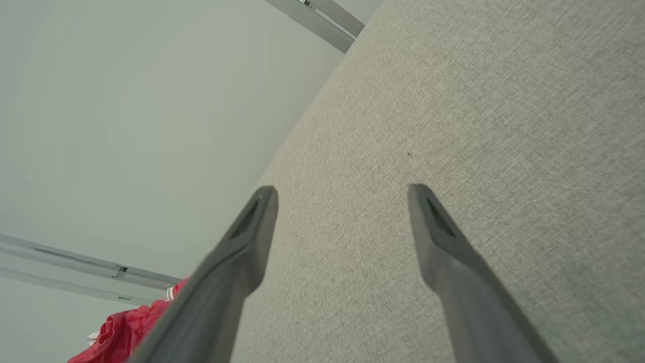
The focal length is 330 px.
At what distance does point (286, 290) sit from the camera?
0.30 metres

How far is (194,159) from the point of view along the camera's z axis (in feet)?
2.87

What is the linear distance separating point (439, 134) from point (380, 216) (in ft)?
0.22

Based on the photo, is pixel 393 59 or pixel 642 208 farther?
pixel 393 59

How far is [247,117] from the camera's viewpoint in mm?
813

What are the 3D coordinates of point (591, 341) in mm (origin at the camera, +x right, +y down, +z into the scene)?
(100, 60, 117)

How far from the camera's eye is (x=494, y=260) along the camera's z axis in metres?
0.15

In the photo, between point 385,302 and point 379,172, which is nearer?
point 385,302

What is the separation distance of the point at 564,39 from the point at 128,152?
3.044 ft

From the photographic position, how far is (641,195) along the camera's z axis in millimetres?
115

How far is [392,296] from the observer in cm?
19.7

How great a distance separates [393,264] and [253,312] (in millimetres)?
200

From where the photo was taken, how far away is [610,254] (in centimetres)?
11.9

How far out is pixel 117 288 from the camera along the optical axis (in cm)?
104.9

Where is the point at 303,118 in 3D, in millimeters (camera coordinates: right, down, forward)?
(-27, -90, 468)

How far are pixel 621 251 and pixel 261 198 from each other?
132mm

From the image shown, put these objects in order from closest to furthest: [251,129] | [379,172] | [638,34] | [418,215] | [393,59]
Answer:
[418,215], [638,34], [379,172], [393,59], [251,129]

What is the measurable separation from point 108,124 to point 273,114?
0.40 metres

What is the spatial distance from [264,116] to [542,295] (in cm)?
75.3

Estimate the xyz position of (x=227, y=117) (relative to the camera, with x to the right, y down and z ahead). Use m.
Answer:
(-0.234, -0.158, 0.807)

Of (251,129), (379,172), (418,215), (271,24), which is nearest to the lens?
(418,215)

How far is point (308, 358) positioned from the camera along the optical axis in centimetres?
24.3
